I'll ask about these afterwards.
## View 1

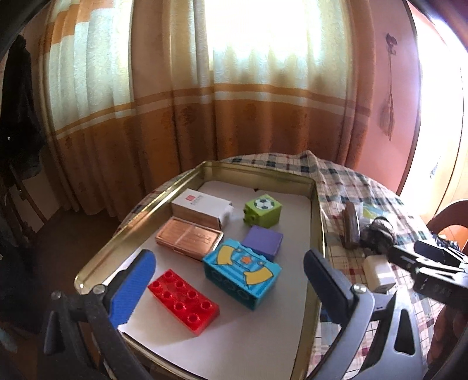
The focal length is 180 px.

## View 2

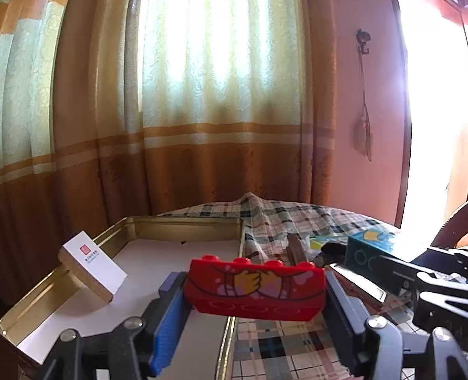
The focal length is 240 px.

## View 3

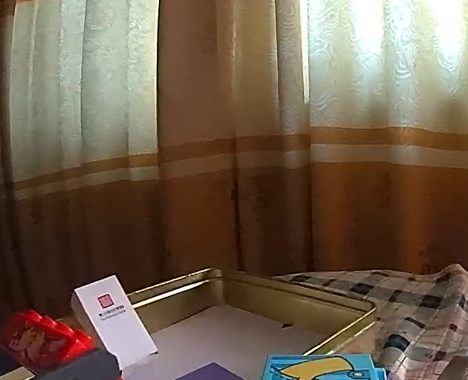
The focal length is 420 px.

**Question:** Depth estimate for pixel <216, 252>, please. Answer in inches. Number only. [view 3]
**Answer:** 35.0

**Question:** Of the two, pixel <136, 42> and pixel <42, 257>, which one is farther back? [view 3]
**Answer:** pixel <42, 257>

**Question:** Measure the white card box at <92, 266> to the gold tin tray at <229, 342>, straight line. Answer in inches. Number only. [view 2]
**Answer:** 6.6

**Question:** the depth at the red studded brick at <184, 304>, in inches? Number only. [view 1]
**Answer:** 5.0

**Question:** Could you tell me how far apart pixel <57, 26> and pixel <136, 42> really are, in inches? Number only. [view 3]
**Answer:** 17.1

